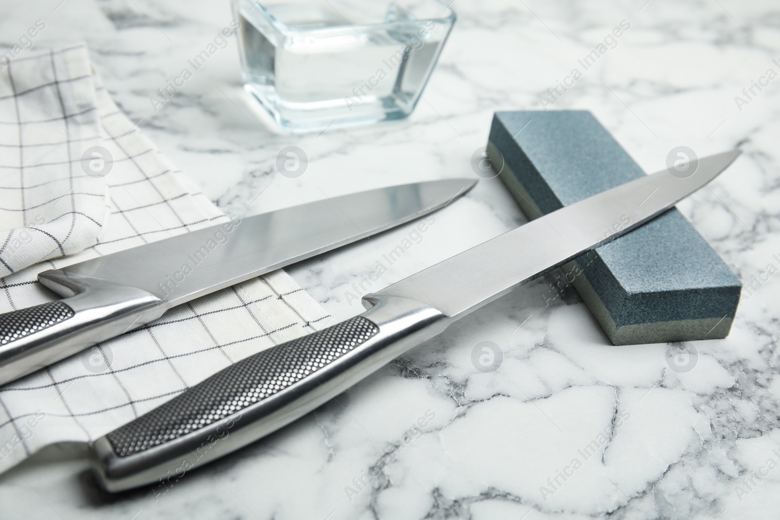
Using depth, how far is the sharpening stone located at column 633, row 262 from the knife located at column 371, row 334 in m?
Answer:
0.130 m
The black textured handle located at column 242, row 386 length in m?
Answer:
0.100 m
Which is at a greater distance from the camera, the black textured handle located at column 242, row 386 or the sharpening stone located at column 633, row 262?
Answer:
The sharpening stone
